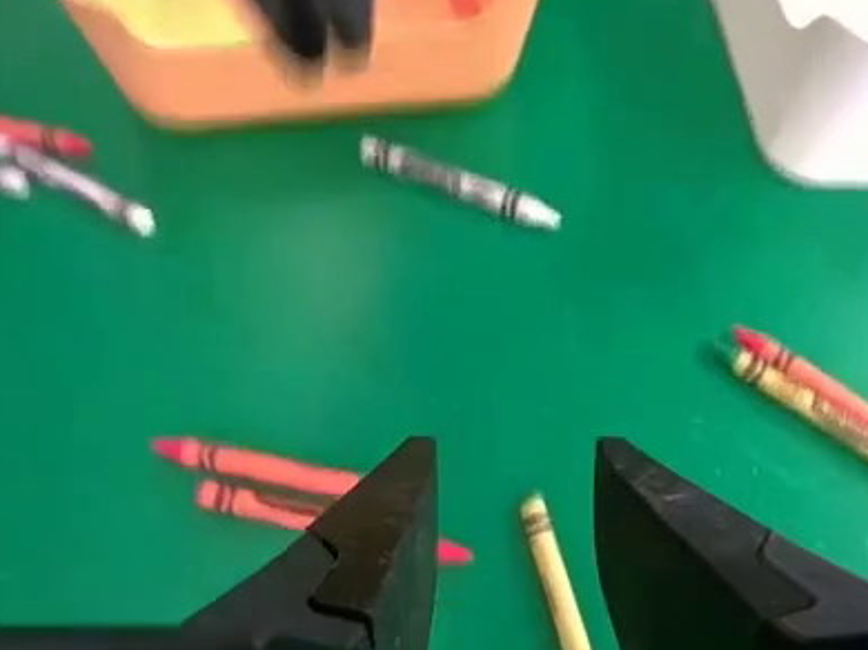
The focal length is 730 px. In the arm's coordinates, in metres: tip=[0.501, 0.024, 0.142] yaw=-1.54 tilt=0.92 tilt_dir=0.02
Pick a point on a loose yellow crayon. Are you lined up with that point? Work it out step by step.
Loose yellow crayon: at (566, 619)
Going straight down, the gripper lands at: (488, 647)
Error right in the picture: about 0.024 m
Error up in the picture: about 0.007 m
Picture right, in the arm's axes = (cos(yaw), sin(yaw)) = (cos(-1.54), sin(-1.54)) = (0.031, -1.000)
Picture up, in the arm's axes = (-sin(yaw), cos(yaw)) = (1.000, 0.031)
Move = error right * picture right + error up * picture up = 0.024 * (0.031, -1.000) + 0.007 * (1.000, 0.031) = (0.008, -0.024) m
New position = tip + move = (0.501, 0.024) + (0.008, -0.024) = (0.509, 0.000) m
Length of the move = sqrt(0.008^2 + (-0.024)^2) = 0.025 m
Lined up (within 0.02 m)? 0.025 >= 0.02, so no
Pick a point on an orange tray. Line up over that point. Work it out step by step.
Orange tray: at (248, 90)
Going straight down, the gripper lands at: (488, 647)
Error right in the picture: about -0.100 m
Error up in the picture: about 0.213 m
Picture right, in the arm's axes = (cos(yaw), sin(yaw)) = (cos(-1.54), sin(-1.54)) = (0.031, -1.000)
Picture up, in the arm's axes = (-sin(yaw), cos(yaw)) = (1.000, 0.031)
Move = error right * picture right + error up * picture up = -0.100 * (0.031, -1.000) + 0.213 * (1.000, 0.031) = (0.210, 0.107) m
New position = tip + move = (0.501, 0.024) + (0.210, 0.107) = (0.711, 0.131) m
Length of the move = sqrt(0.210^2 + 0.107^2) = 0.236 m
Lined up before the move (within 0.02 m)? 0.236 >= 0.02, so no
